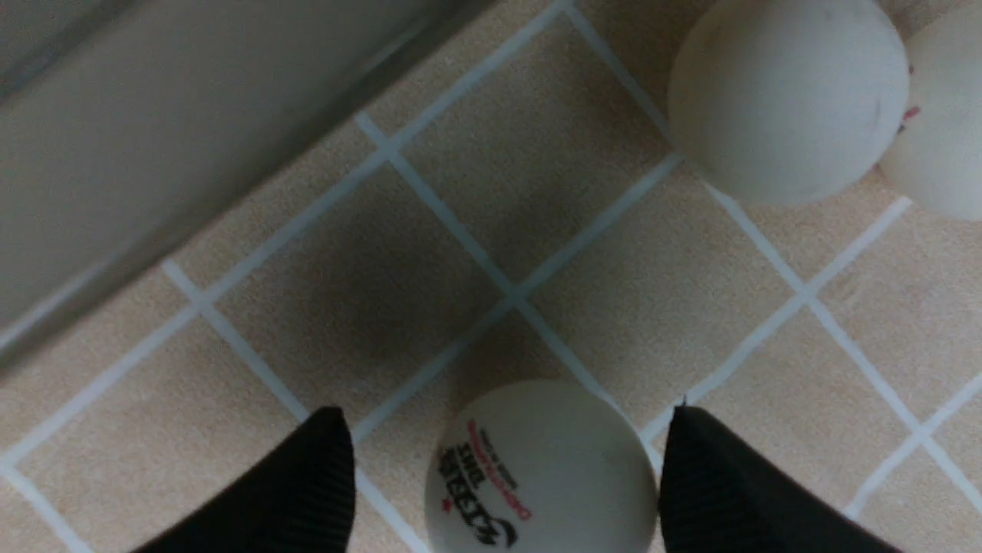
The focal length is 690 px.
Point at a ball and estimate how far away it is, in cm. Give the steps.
Position in the image: (540, 477)
Opposite edges: (430, 466), (651, 466)
Span in pixels = 651 - 430 = 221 px
Physical span ≈ 3.6 cm
Distance = focal length · physical span / span in pixels = 690 · 3.6 / 221 = 11.2 cm
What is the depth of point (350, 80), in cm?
14.2
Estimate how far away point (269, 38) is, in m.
0.139
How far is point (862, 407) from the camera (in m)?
0.151
